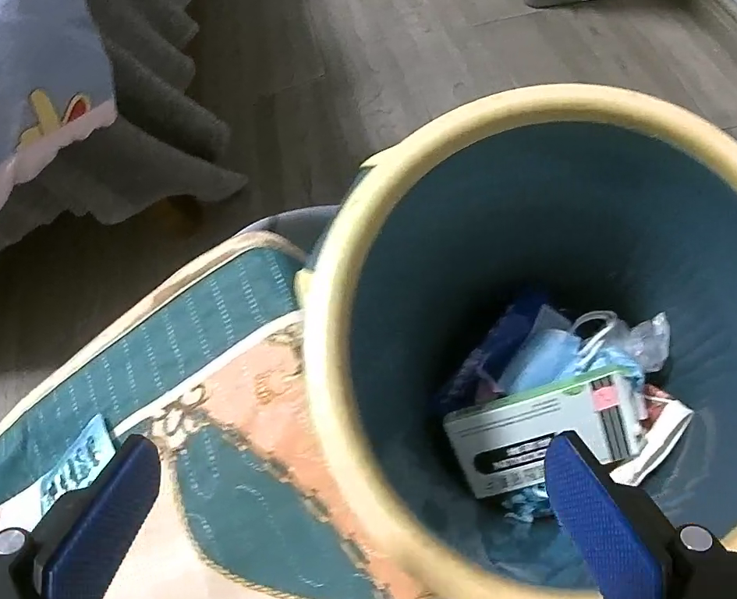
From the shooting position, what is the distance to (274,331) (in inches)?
9.86

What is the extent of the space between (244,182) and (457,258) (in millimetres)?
373

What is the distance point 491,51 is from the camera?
23.53 inches

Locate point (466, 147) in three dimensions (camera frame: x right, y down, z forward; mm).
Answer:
(52, -80, 240)

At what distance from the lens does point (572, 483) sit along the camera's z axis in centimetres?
9.5

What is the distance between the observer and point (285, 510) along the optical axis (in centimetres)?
21.7

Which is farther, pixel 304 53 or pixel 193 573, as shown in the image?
pixel 304 53

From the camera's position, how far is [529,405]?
0.308 m

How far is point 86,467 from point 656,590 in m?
0.299

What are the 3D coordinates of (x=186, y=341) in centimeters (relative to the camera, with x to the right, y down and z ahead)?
(-10.7, 2.4, 26.6)

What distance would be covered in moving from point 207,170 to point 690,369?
0.522 meters

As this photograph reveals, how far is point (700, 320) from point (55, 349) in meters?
0.791

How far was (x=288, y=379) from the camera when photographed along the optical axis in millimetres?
238

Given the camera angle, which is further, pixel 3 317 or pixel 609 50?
pixel 3 317

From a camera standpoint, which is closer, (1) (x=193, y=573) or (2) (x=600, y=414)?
(1) (x=193, y=573)

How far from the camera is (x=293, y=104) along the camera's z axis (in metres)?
0.656

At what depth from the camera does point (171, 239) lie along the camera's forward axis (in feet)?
2.042
